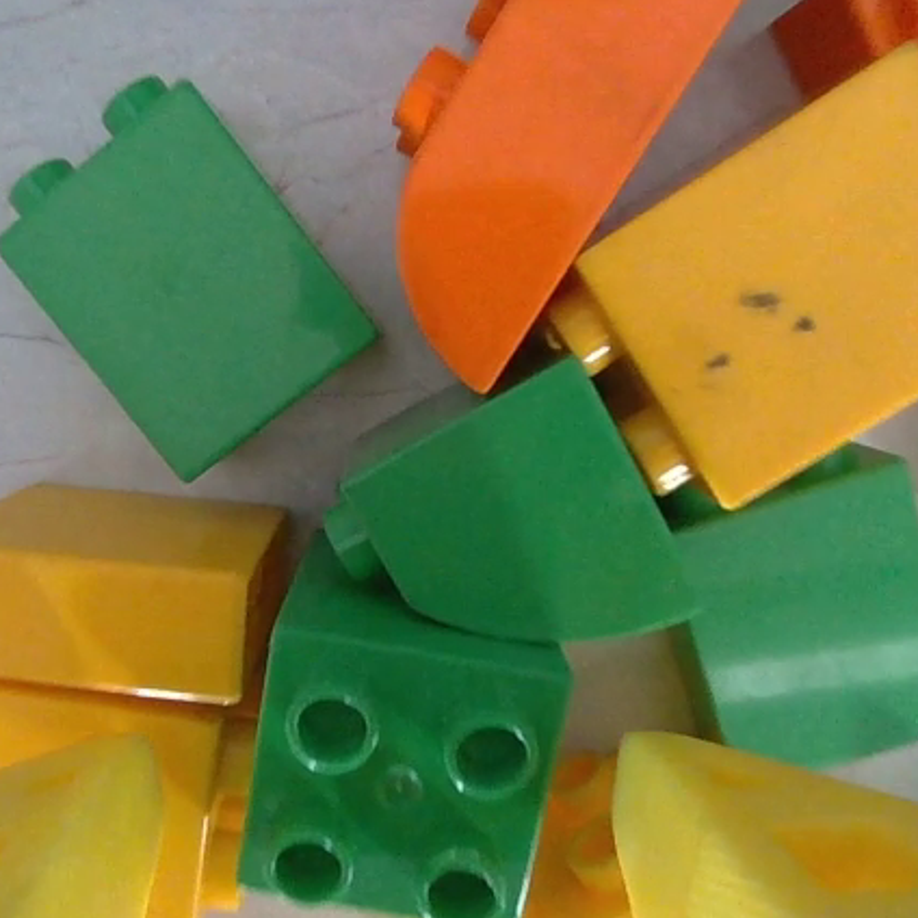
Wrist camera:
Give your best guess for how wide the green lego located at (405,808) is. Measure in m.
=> 0.030 metres
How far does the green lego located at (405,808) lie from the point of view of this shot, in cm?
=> 8.7 centimetres
